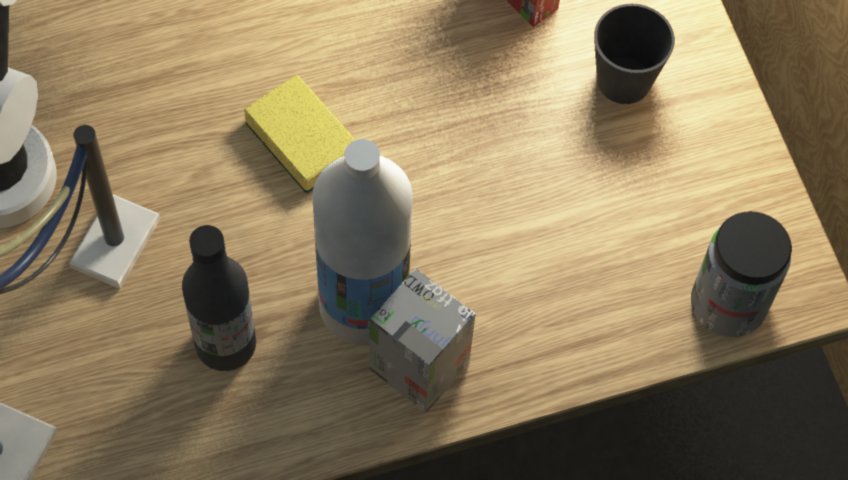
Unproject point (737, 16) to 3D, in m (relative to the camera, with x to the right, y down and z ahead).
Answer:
(0.435, -0.310, 2.559)

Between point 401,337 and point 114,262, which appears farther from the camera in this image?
point 114,262

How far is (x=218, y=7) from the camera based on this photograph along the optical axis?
77.58 inches

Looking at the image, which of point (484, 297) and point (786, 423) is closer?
point (484, 297)

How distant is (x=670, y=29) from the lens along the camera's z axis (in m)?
1.873

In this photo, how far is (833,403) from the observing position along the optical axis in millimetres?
2545

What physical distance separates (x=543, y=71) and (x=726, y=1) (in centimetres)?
72.3

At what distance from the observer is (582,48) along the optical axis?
1.960 m

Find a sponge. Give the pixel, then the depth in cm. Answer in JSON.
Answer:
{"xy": [298, 130], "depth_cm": 187.4}

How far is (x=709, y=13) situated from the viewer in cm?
198.3

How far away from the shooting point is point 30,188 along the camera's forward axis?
183.2 centimetres

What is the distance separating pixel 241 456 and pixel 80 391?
0.170 metres

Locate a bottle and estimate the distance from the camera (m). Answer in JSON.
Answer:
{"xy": [218, 303], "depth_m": 1.657}

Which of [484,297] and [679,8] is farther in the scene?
[679,8]

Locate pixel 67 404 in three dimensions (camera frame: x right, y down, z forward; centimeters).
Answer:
(-34.2, 15.8, 177.2)

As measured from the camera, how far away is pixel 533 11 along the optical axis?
194.5 centimetres

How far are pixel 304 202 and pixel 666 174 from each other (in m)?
0.372

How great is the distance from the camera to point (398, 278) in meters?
1.701

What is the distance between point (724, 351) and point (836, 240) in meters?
0.664
